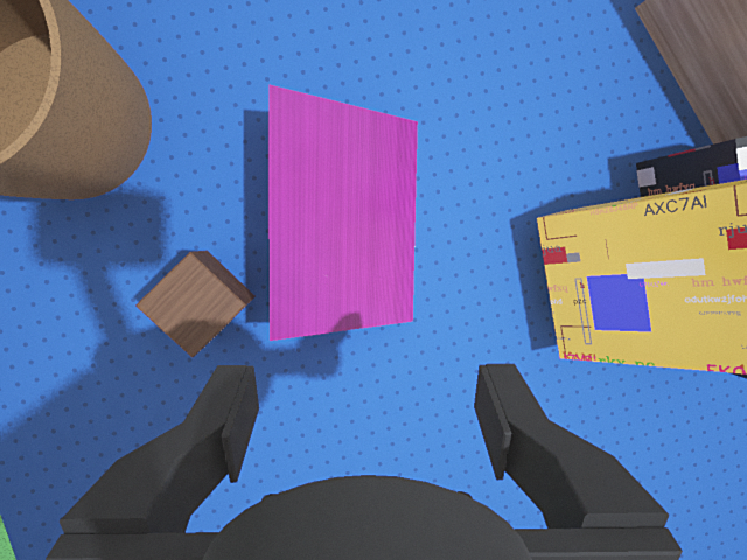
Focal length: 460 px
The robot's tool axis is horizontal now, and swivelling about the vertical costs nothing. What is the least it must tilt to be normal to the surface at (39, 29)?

6°

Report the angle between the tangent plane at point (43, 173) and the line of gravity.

1°

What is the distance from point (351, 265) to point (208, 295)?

7.3 cm

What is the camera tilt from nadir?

8°

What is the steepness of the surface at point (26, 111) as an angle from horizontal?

0°

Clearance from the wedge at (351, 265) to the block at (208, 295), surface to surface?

1.3 cm

